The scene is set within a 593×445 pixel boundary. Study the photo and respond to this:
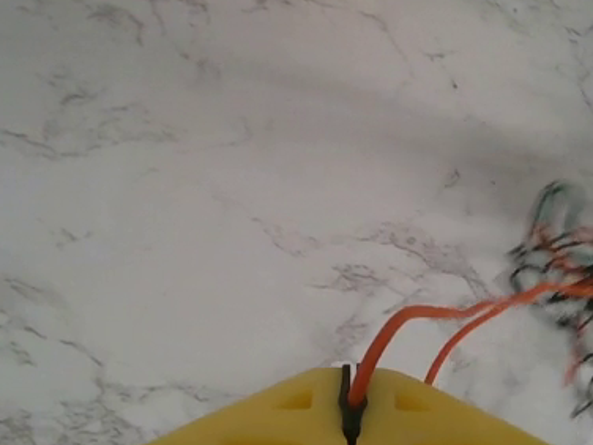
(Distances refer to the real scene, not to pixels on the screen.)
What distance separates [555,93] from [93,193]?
27.4 cm

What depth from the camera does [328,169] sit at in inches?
12.42

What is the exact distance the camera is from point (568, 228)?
1.188ft

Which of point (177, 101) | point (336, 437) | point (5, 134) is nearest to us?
point (336, 437)

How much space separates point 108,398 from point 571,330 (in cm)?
26.0

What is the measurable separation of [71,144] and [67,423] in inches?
4.70

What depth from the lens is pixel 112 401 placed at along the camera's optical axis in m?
0.273

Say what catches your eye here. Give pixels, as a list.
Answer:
- red-orange wire (379, 343)

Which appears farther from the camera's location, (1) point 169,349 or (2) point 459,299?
(2) point 459,299

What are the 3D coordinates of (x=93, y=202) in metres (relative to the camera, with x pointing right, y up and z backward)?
(-0.089, 0.009, -0.278)

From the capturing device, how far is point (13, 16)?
27.5 centimetres

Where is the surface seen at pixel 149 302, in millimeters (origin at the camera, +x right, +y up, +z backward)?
(-65, -36, -282)

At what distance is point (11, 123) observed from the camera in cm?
27.1

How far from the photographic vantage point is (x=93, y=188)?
10.98 inches

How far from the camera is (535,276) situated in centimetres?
35.1

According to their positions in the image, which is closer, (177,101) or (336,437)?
(336,437)

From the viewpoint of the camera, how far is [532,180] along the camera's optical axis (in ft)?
1.169

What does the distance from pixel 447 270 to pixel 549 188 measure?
0.292 ft
